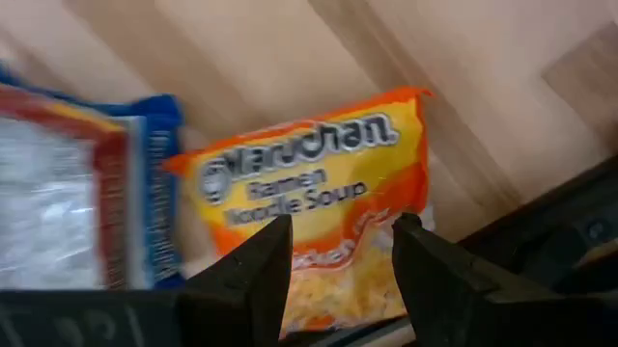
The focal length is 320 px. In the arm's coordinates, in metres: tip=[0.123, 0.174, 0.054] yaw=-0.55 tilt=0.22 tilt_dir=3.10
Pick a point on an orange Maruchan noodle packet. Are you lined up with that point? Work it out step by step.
Orange Maruchan noodle packet: at (319, 201)
Where the gripper would land: (351, 188)
Gap right in the picture ≈ -0.013 m
Gap up in the picture ≈ -0.007 m
Picture right, in the arm's axes = (cos(yaw), sin(yaw)) = (cos(-0.55), sin(-0.55)) = (0.853, -0.523)
Picture up, in the arm's axes = (-sin(yaw), cos(yaw)) = (0.523, 0.853)
Move = gap right · picture right + gap up · picture up = -0.013 · (0.853, -0.523) + (-0.007) · (0.523, 0.853) = (-0.015, 0.001) m
New position = tip + move = (0.123, 0.174) + (-0.015, 0.001) = (0.108, 0.175) m
Distance to move = √((-0.015)² + 0.001²) = 0.015 m
Lined up (within 0.02 m)? 0.015 < 0.02, so yes
